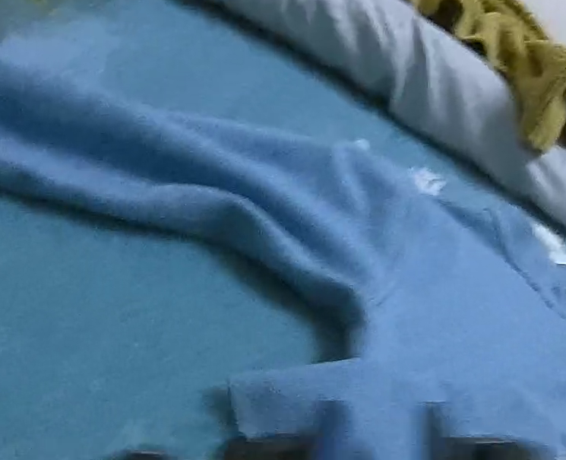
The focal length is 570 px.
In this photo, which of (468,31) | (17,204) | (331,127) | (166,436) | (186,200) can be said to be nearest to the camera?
(166,436)

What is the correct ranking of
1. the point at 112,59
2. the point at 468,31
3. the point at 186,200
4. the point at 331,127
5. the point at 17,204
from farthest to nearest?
the point at 468,31 > the point at 331,127 > the point at 112,59 > the point at 186,200 > the point at 17,204

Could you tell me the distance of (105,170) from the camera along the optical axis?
0.699 feet

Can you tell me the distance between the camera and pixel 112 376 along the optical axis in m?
0.166

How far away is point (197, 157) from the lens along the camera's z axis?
22.3 cm

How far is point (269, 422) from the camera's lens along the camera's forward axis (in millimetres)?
171

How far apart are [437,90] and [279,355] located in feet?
0.898

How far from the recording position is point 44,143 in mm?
204

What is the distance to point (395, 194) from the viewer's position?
1.004 feet

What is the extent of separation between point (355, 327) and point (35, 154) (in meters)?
0.143

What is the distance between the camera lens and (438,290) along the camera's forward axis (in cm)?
28.5

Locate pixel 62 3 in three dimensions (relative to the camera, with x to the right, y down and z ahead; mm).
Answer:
(-139, -137, 309)

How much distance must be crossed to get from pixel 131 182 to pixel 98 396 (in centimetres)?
8.8

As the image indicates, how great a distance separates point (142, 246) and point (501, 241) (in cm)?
23.6

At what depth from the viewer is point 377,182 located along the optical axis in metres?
0.307

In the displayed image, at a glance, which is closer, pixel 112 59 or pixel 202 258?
pixel 202 258

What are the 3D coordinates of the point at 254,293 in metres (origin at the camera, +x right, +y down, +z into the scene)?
(-0.011, 0.025, 0.223)

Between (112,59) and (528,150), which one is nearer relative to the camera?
(112,59)

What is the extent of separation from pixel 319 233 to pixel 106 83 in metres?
0.136

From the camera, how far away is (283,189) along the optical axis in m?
0.239

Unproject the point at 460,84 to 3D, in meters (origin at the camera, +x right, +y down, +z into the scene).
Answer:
(0.131, -0.112, 0.404)

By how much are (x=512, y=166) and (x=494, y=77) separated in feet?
0.238

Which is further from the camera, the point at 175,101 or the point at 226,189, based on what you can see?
the point at 175,101
